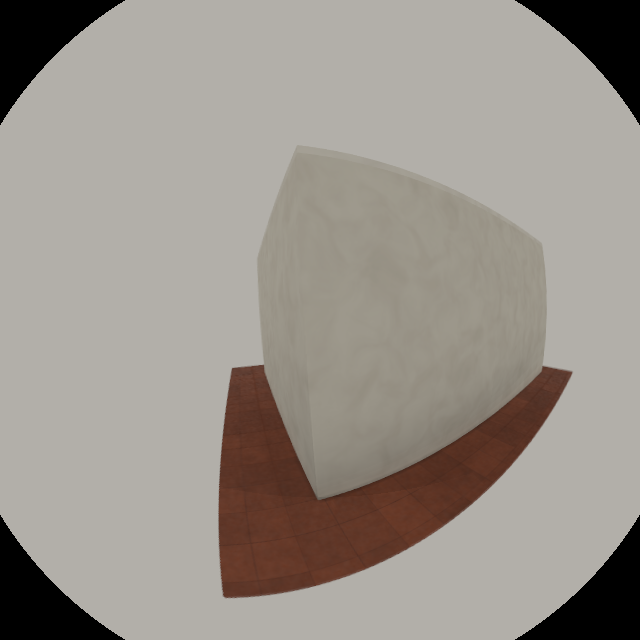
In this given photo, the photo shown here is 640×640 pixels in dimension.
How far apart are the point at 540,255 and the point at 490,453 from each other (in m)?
4.272

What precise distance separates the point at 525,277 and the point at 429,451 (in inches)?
127.04

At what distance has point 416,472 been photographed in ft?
5.909

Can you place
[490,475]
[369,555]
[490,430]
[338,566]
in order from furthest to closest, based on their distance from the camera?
[490,430] → [490,475] → [369,555] → [338,566]

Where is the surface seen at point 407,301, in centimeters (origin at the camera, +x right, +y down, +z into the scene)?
(70.9, -15.0, 173.4)

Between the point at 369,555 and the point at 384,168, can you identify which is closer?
the point at 369,555

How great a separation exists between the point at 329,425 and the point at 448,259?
1.841m

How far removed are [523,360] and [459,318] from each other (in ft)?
7.949

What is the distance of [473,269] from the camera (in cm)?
205.1

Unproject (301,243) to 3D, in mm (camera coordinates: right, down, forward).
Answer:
(-122, -503, 1423)

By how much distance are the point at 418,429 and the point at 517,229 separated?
3.591m

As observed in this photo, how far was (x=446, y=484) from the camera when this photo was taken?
151.7cm

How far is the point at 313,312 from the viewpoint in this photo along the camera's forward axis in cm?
147.9

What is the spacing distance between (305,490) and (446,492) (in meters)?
1.340

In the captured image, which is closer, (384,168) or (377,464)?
(384,168)

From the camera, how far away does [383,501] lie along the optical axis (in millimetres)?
1495

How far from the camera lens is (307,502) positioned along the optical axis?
1566mm

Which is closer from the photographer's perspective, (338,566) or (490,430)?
(338,566)

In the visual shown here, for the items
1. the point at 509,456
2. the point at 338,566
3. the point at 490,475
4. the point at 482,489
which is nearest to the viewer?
the point at 338,566

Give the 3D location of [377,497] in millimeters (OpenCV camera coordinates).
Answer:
(521, 1609, 1558)

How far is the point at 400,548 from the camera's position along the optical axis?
954 millimetres

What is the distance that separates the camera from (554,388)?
2.505 meters

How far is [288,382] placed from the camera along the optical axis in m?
2.265
